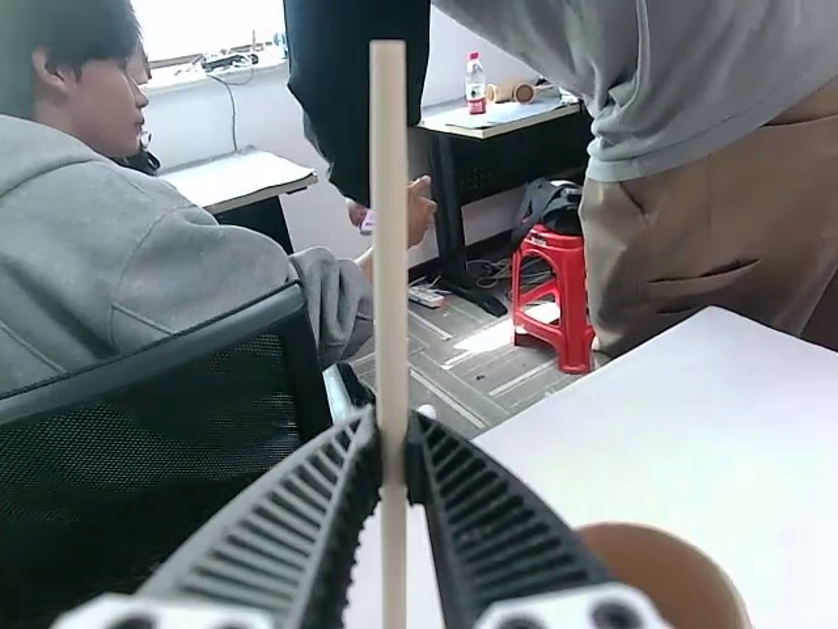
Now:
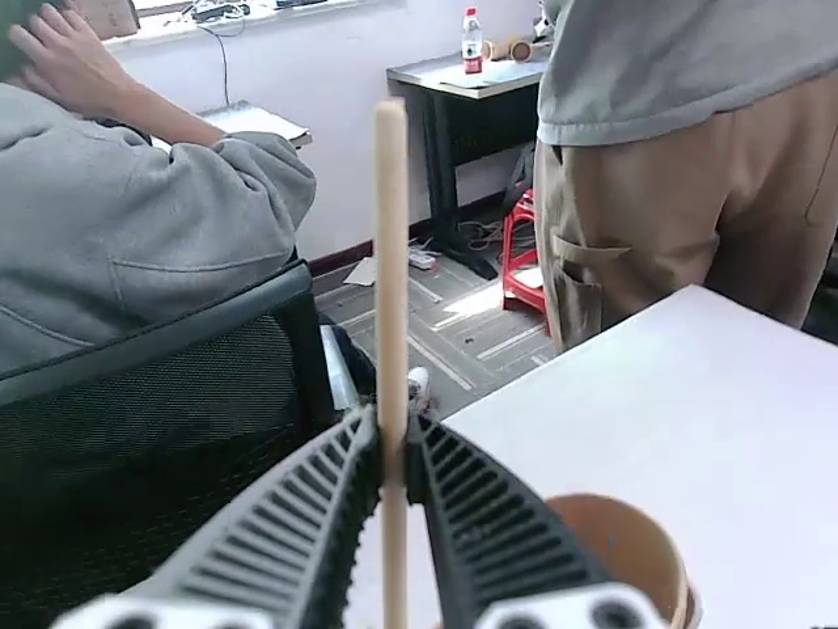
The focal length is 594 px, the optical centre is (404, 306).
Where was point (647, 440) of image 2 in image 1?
[675, 465]
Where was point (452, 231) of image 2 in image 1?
[460, 269]
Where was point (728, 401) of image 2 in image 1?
[761, 421]
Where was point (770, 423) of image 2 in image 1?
[808, 444]
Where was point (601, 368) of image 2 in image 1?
[621, 390]
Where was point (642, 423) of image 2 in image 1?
[668, 447]
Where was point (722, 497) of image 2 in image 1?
[761, 524]
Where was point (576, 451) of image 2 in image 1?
[598, 478]
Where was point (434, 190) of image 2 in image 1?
[441, 230]
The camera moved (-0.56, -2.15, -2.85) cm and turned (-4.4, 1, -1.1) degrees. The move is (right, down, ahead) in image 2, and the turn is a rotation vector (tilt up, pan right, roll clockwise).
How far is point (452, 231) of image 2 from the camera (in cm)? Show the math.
In image 1: (460, 269)
Lens distortion: small
Without the rotation = (460, 269) rotated by (4.4, -1, 1.1) degrees = (451, 224)
Disparity in y = 224 - 231 = -7 px, too small to triangulate
Depth: about 228.6 cm
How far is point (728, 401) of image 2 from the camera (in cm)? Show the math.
In image 1: (761, 421)
Lens distortion: small
Without the rotation = (761, 421) rotated by (4.4, -1, 1.1) degrees = (741, 380)
Disparity in y = 380 - 401 = -21 px
Pixels from centre = 380 - 306 = 74 px
Depth = (focal length * move down - pixels from centre * move ahead) / disparity = (594 * (-2.15) - 74 * (-2.85)) / (-21) = (-1277.1 - (-210.9)) / (-21) = -1066.2 / (-21) = 50.8 cm
